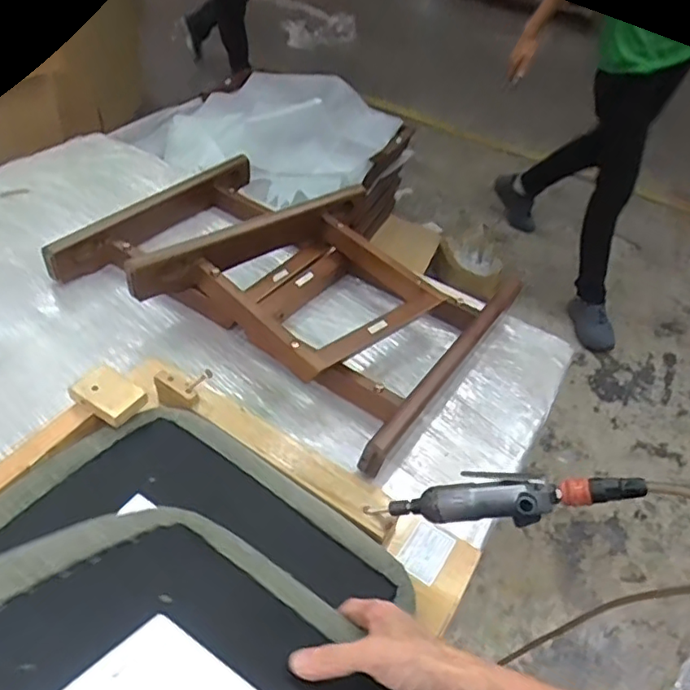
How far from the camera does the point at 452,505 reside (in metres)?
0.621

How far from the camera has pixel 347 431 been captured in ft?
2.712

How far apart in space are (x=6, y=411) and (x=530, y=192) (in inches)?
84.95

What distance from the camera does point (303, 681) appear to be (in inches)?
16.43

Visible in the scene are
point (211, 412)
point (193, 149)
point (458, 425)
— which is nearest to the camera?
point (211, 412)

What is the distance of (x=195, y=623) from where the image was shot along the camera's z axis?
43.4cm

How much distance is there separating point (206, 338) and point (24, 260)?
1.150 ft

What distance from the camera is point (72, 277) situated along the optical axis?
0.973 meters

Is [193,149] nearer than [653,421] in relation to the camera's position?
Yes

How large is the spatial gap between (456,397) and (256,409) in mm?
304

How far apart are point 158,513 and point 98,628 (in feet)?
0.422

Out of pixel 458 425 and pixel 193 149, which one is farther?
pixel 193 149

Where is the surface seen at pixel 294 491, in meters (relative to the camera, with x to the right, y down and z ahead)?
(-0.060, 0.171, 0.692)

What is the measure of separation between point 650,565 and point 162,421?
1.490m

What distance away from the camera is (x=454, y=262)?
2135mm

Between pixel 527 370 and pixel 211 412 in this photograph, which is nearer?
pixel 211 412

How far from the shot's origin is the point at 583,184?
99.50 inches

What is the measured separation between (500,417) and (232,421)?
412mm

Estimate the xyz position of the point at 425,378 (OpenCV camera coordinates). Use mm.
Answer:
(113, 47, 823)

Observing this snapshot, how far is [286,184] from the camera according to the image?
1.668m

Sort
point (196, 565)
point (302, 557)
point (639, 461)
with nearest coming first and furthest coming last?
point (196, 565)
point (302, 557)
point (639, 461)

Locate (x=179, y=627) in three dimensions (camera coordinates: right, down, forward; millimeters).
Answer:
(-119, 204, 425)

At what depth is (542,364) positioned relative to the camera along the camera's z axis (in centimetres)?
100.4
